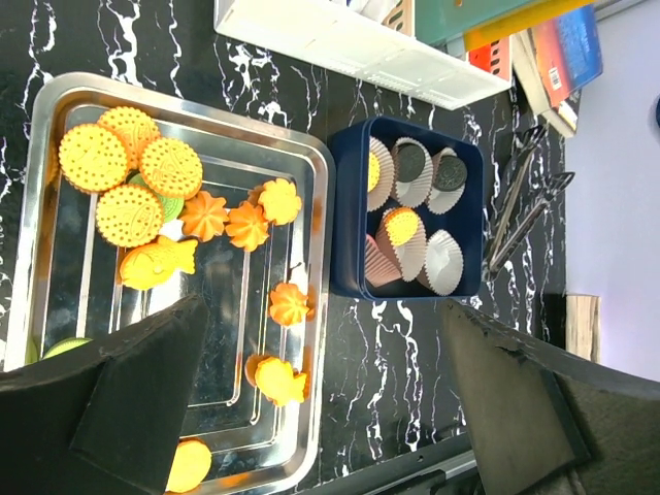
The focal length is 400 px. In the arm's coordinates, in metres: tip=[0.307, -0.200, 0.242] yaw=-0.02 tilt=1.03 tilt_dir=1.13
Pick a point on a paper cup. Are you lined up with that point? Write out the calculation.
Paper cup: pixel (410, 195)
Going straight down, the gripper lands at: (174, 280)
Offset right in the image ≈ 0.259 m
Offset up in the image ≈ 0.097 m
Image right, in the arm's axes = (cos(yaw), sin(yaw)) = (cos(-0.02), sin(-0.02)) = (1.000, -0.020)
Image up, in the arm's axes = (-sin(yaw), cos(yaw)) = (0.020, 1.000)
Move = offset right × image right + offset up × image up = 0.259 × (1.000, -0.020) + 0.097 × (0.020, 1.000) = (0.261, 0.092) m
Goal = tip + move = (0.307, -0.200) + (0.261, 0.092) = (0.568, -0.108) m
Length of the move = √(0.261² + 0.092²) = 0.277 m
Lined up (within 0.02 m)? 0.277 ≥ 0.02, so no
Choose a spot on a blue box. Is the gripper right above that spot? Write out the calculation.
Blue box: pixel (349, 144)
Going straight down, the gripper lands at: (174, 280)
Offset right in the image ≈ 0.160 m
Offset up in the image ≈ 0.137 m
Image right, in the arm's axes = (cos(yaw), sin(yaw)) = (cos(-0.02), sin(-0.02)) = (1.000, -0.020)
Image up, in the arm's axes = (-sin(yaw), cos(yaw)) = (0.020, 1.000)
Move = offset right × image right + offset up × image up = 0.160 × (1.000, -0.020) + 0.137 × (0.020, 1.000) = (0.163, 0.134) m
Goal = tip + move = (0.307, -0.200) + (0.163, 0.134) = (0.470, -0.066) m
Length of the move = √(0.163² + 0.134²) = 0.211 m
Lined up (within 0.02 m)? 0.211 ≥ 0.02, so no
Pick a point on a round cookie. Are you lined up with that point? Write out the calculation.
Round cookie: pixel (93, 154)
Going straight down, the gripper lands at: (174, 280)
Offset right in the image ≈ -0.064 m
Offset up in the image ≈ 0.094 m
Image right, in the arm's axes = (cos(yaw), sin(yaw)) = (cos(-0.02), sin(-0.02)) = (1.000, -0.020)
Image up, in the arm's axes = (-sin(yaw), cos(yaw)) = (0.020, 1.000)
Move = offset right × image right + offset up × image up = -0.064 × (1.000, -0.020) + 0.094 × (0.020, 1.000) = (-0.062, 0.095) m
Goal = tip + move = (0.307, -0.200) + (-0.062, 0.095) = (0.245, -0.105) m
Length of the move = √((-0.062)² + 0.095²) = 0.113 m
Lined up (within 0.02 m)? 0.113 ≥ 0.02, so no
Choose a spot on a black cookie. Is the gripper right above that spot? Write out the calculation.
Black cookie: pixel (452, 170)
Going straight down, the gripper lands at: (174, 280)
Offset right in the image ≈ 0.318 m
Offset up in the image ≈ 0.132 m
Image right, in the arm's axes = (cos(yaw), sin(yaw)) = (cos(-0.02), sin(-0.02)) = (1.000, -0.020)
Image up, in the arm's axes = (-sin(yaw), cos(yaw)) = (0.020, 1.000)
Move = offset right × image right + offset up × image up = 0.318 × (1.000, -0.020) + 0.132 × (0.020, 1.000) = (0.321, 0.126) m
Goal = tip + move = (0.307, -0.200) + (0.321, 0.126) = (0.628, -0.074) m
Length of the move = √(0.321² + 0.126²) = 0.345 m
Lined up (within 0.02 m)? 0.345 ≥ 0.02, so no
